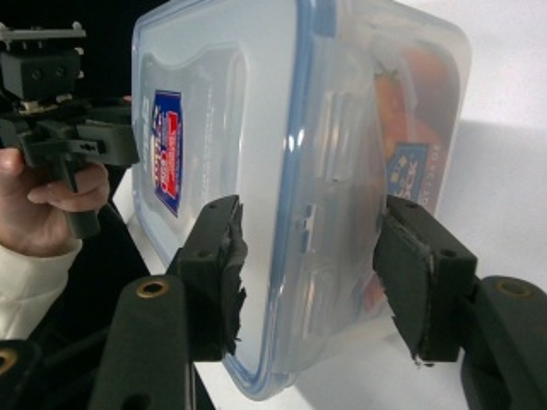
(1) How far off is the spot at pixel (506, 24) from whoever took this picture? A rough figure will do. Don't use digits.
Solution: One hundred fifty-six millimetres.
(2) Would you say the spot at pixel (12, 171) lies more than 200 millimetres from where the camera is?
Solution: Yes.
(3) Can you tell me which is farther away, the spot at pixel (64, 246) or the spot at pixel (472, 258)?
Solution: The spot at pixel (64, 246).
